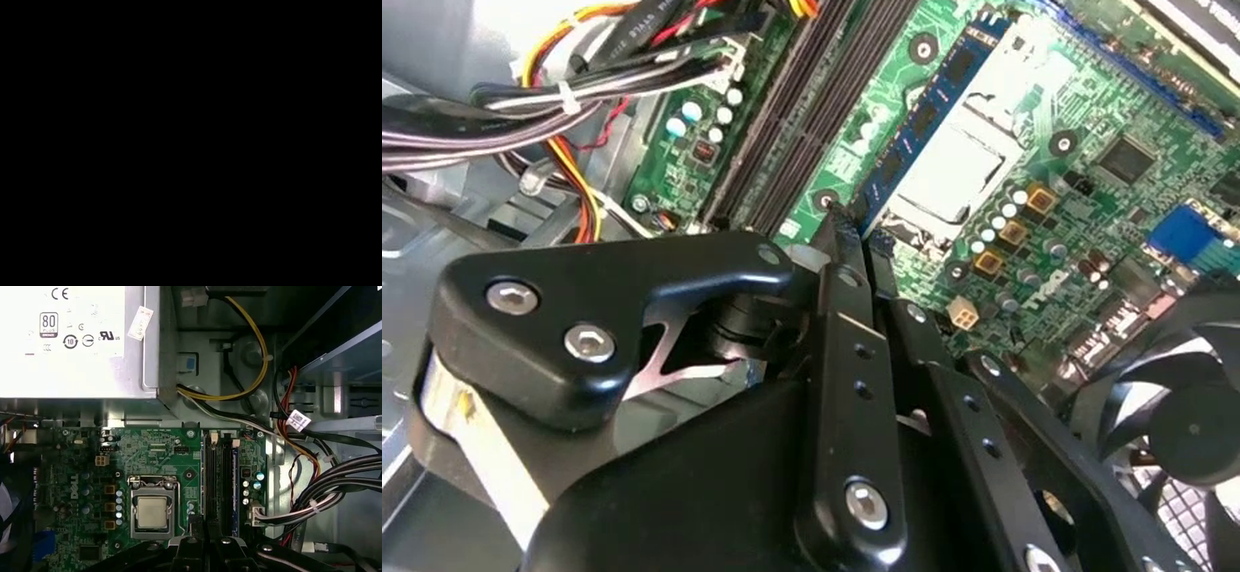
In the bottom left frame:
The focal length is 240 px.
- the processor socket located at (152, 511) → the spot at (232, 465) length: 4 inches
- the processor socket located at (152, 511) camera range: 9 inches
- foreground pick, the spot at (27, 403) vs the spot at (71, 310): the spot at (71, 310)
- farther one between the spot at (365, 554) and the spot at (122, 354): the spot at (365, 554)
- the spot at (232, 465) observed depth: 9 inches
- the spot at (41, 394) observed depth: 4 inches
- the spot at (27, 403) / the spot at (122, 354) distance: 3 inches
